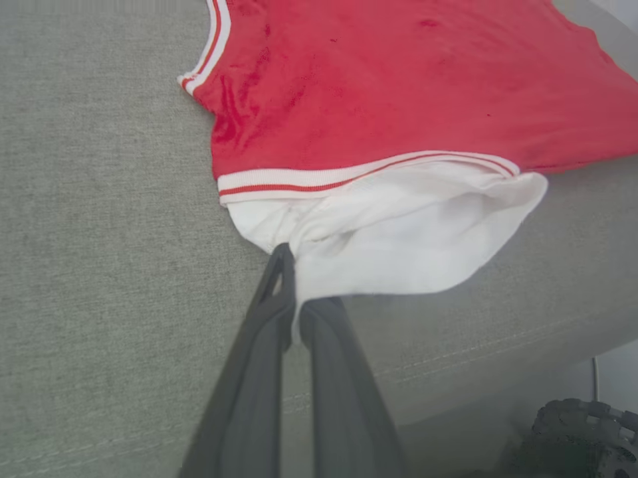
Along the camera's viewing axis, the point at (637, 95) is 320 millimeters out.
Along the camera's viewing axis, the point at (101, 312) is 149 millimeters out.
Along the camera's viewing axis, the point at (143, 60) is 207 millimeters out.
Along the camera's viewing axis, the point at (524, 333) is 205 millimeters out.
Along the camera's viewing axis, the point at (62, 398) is 133 millimeters out.
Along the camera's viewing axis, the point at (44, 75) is 187 millimeters out.
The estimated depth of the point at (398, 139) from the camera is 221 millimeters.
